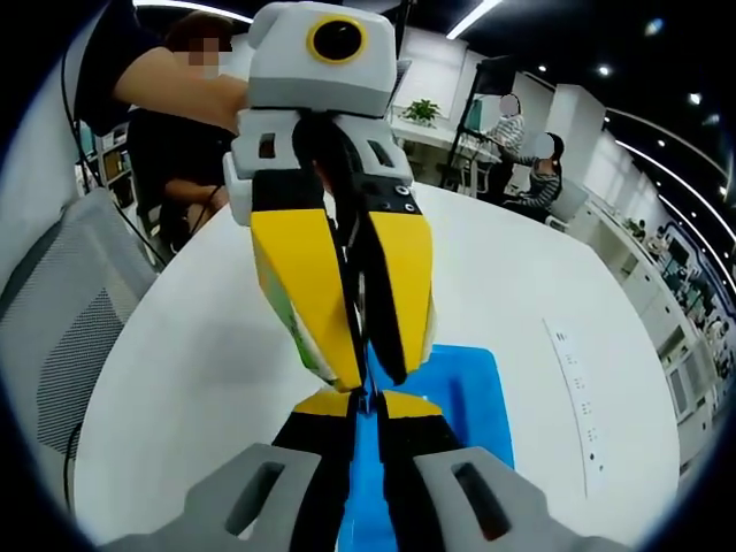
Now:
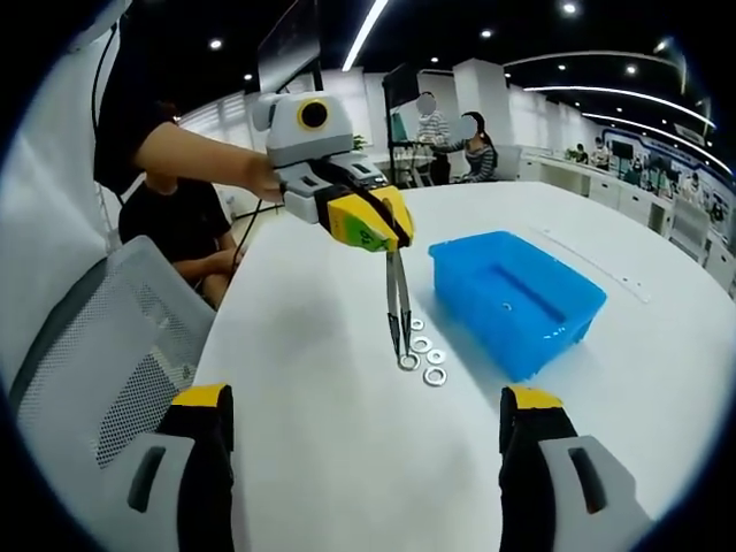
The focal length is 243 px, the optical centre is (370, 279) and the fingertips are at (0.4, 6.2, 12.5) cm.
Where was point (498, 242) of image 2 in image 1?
[472, 356]
